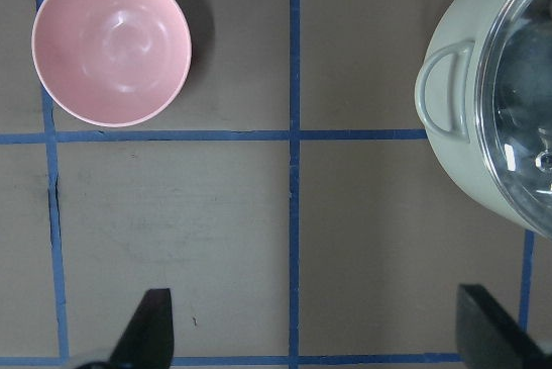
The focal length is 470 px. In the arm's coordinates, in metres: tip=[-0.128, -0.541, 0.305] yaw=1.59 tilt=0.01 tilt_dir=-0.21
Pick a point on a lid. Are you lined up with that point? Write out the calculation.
Lid: at (535, 87)
Spot straight below the gripper: (287, 153)
Gap right in the picture ≈ 0.220 m
Gap up in the picture ≈ 0.065 m
Picture right, in the arm's axes = (cos(yaw), sin(yaw)) = (cos(1.59), sin(1.59)) = (-0.019, 1.000)
Picture up, in the arm's axes = (-sin(yaw), cos(yaw)) = (-1.000, -0.019)
Move = gap right × picture right + gap up × picture up = 0.220 × (-0.019, 1.000) + 0.065 × (-1.000, -0.019) = (-0.069, 0.219) m
Target = tip + move = (-0.128, -0.541) + (-0.069, 0.219) = (-0.197, -0.322) m
Distance to move = √((-0.069)² + 0.219²) = 0.230 m
Lined up (within 0.02 m)? 0.230 ≥ 0.02, so no
